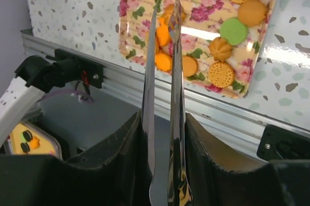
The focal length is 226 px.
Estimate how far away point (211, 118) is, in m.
0.458
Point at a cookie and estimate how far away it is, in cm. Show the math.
Pixel: (229, 31)
Edges: (223, 22), (243, 40)
Size in the image = sqrt((243 - 223)**2 + (40 - 22)**2) = 27 px
Actual size ~ 4.4 cm
Distance = focal length * actual size / size in the image = 226 * 4.4 / 27 = 36.8 cm
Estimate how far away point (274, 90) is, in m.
0.374
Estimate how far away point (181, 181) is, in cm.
11.2
